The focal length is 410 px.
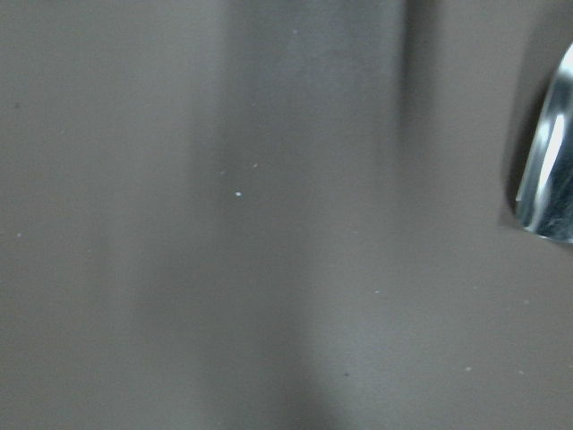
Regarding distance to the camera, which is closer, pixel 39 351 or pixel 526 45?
pixel 526 45

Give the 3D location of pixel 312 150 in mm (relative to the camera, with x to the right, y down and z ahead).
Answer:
(18, -45, 292)

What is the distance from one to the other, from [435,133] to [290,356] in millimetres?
188

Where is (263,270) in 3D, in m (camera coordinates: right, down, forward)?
(-0.017, 0.040, 0.297)

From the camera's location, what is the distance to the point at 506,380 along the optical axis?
28.7 cm

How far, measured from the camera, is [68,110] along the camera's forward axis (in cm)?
30.4

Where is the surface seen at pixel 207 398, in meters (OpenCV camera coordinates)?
(-0.059, 0.135, 0.302)

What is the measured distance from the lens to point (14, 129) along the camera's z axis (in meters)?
0.31

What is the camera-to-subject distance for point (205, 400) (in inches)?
11.88

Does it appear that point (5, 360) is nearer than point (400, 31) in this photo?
No

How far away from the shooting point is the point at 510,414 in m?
0.29

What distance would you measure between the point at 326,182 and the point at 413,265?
3.31 inches

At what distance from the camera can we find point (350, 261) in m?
0.29

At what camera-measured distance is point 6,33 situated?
306mm

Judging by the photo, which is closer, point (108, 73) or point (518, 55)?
point (518, 55)

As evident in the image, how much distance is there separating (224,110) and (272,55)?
5.1 cm

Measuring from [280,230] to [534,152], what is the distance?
174mm

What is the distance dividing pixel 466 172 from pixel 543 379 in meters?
0.15

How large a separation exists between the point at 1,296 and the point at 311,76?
282 mm

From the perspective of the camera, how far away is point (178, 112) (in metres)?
0.30

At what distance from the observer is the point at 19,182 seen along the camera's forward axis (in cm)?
30.8
